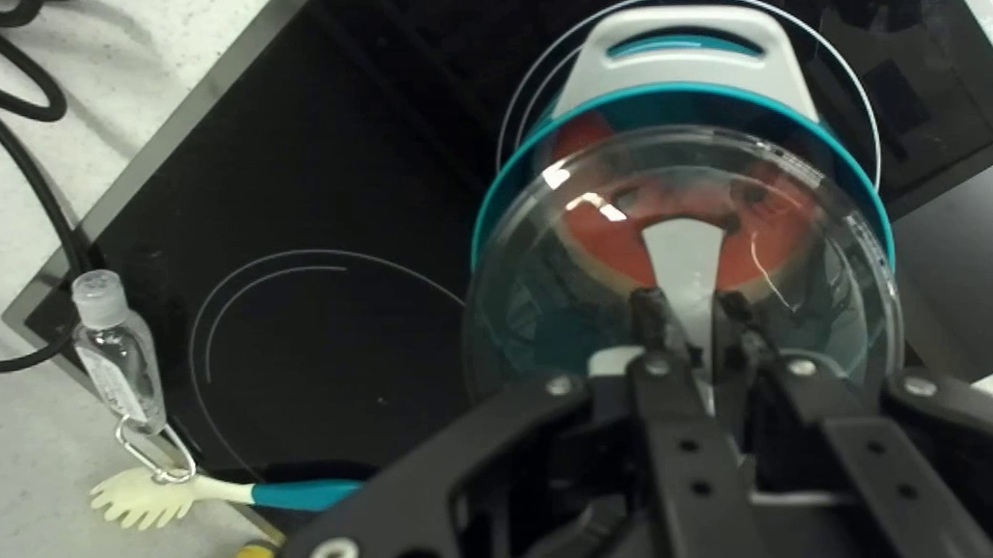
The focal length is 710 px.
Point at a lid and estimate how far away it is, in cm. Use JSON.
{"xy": [682, 209], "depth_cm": 16.8}
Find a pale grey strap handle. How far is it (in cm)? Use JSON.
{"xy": [764, 74], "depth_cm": 16.6}
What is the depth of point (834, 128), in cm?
24.8
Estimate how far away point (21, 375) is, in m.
0.381
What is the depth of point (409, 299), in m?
0.315
